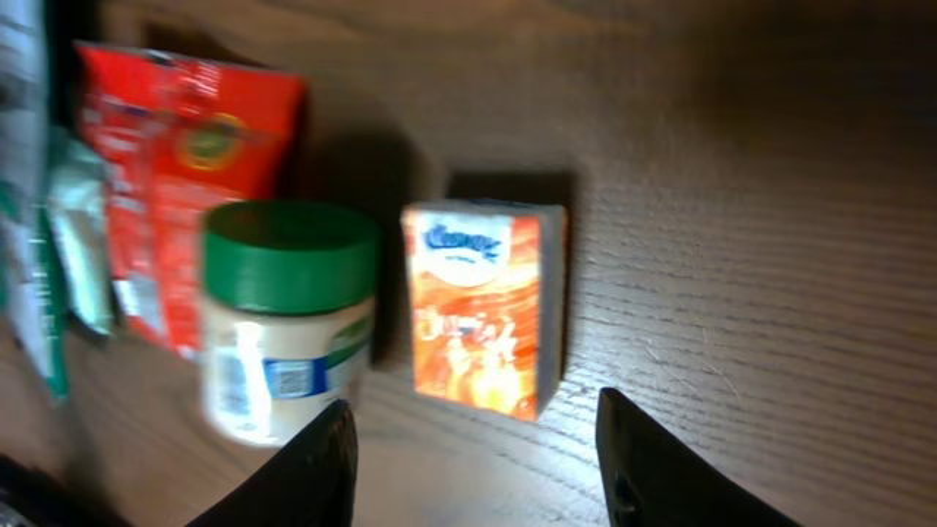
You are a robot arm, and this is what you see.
EE-frame vertical error the orange tissue pack at (486,246): Up: 1.2 centimeters
sideways alignment to the green-lidded jar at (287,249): Left: 5.9 centimeters
the orange tissue pack at (486,246) sideways correction: Right: 0.7 centimeters
